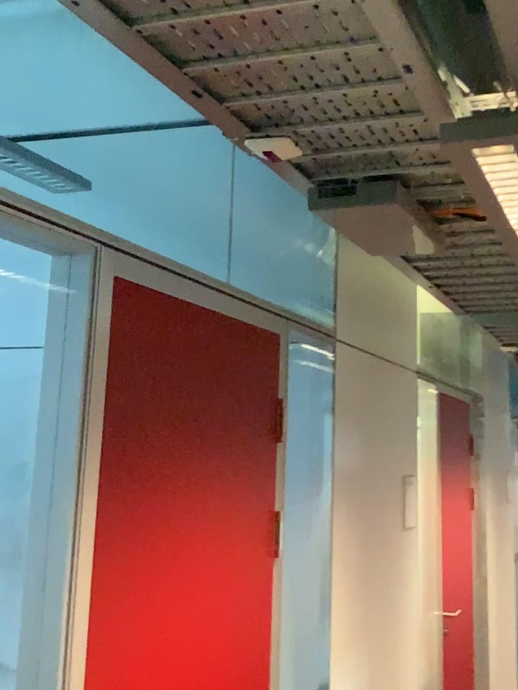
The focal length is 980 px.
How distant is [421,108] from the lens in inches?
61.6

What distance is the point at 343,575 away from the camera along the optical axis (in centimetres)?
334

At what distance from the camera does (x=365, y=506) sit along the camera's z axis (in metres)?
3.63

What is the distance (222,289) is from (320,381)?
835 millimetres

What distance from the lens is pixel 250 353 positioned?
8.48 ft

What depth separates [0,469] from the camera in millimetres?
3735

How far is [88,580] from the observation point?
6.08 feet

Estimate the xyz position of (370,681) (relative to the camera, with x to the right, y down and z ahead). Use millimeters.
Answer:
(401, 1188, 3631)

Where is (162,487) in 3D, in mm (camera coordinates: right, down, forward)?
(-195, 289, 2075)

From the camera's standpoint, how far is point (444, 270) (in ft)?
9.92

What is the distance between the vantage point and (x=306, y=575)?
3.00 m

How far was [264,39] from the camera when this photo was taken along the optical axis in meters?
1.33

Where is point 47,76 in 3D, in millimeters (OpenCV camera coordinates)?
(-818, -1034, 3754)

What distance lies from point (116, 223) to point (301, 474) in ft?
3.98

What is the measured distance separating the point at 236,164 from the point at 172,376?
1535mm
